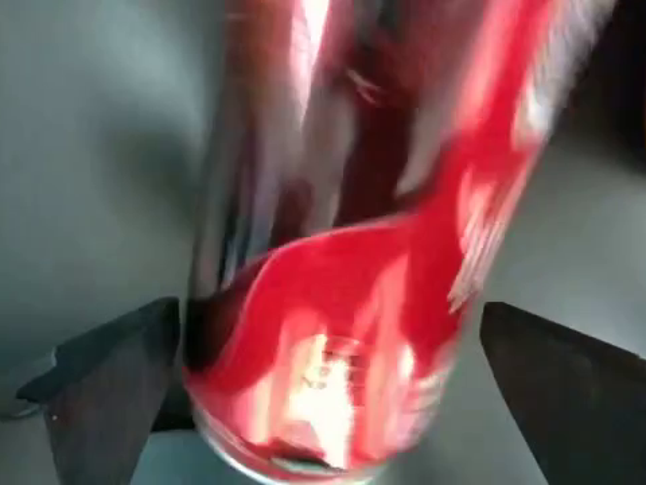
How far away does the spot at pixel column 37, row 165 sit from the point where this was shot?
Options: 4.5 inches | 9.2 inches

4.5 inches

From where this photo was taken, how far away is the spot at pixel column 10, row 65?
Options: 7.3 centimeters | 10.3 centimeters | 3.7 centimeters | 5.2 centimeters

10.3 centimeters

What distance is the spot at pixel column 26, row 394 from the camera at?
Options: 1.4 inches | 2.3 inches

2.3 inches

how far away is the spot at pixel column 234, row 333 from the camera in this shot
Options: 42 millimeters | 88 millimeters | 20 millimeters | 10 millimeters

88 millimeters

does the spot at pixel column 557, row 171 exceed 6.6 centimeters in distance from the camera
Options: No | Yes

Yes

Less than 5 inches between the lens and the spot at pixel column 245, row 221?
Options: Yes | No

Yes

